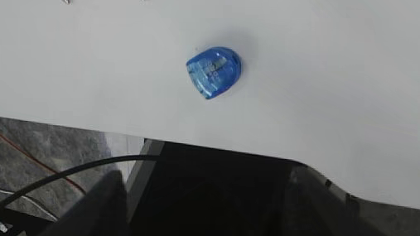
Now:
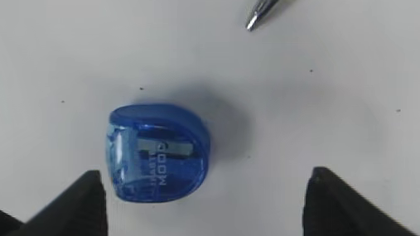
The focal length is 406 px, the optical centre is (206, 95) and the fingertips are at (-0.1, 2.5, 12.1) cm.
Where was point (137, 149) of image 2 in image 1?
[204, 75]
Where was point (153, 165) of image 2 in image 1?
[213, 78]
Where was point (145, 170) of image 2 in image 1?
[211, 82]
